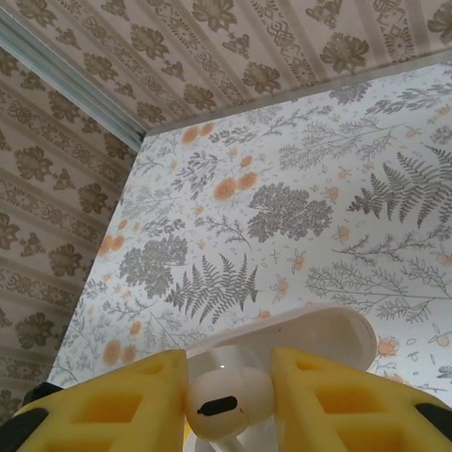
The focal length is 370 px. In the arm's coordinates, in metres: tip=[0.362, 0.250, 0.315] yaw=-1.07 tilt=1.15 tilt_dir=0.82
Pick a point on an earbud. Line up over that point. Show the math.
Earbud: pixel (227, 400)
Spot straight below the gripper: (229, 365)
Offset right in the picture ≈ 0.002 m
Offset up in the picture ≈ -0.009 m
Picture right, in the arm's axes = (cos(yaw), sin(yaw)) = (cos(-1.07), sin(-1.07)) = (0.480, -0.877)
Picture up, in the arm's axes = (-sin(yaw), cos(yaw)) = (0.877, 0.480)
Move = offset right × picture right + offset up × picture up = 0.002 × (0.480, -0.877) + (-0.009) × (0.877, 0.480) = (-0.007, -0.006) m
New position = tip + move = (0.362, 0.250) + (-0.007, -0.006) = (0.355, 0.244) m
Distance to move = √((-0.007)² + (-0.006)²) = 0.009 m
Already lined up (within 0.02 m)? 0.009 < 0.02, so yes
